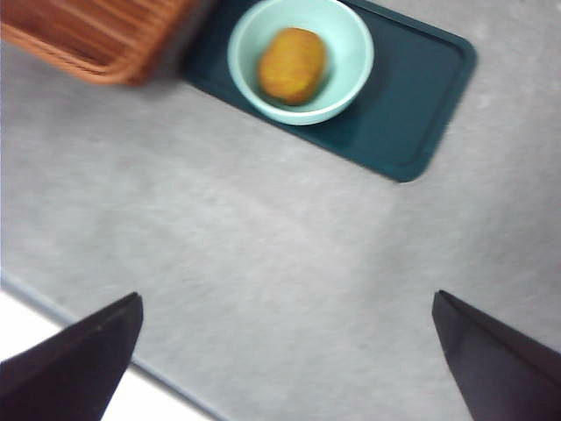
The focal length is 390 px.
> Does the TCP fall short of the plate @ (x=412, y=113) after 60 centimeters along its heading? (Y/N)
N
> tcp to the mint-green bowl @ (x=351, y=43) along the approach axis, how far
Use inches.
~11.3 inches
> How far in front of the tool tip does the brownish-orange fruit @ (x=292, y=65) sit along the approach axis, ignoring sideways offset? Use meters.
~0.272 meters
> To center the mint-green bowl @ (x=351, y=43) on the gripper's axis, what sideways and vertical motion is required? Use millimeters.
58 millimeters to the right; 82 millimeters up
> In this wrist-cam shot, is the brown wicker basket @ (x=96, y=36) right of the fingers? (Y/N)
N
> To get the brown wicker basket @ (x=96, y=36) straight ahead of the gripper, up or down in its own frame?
up
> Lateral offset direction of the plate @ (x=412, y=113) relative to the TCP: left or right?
right
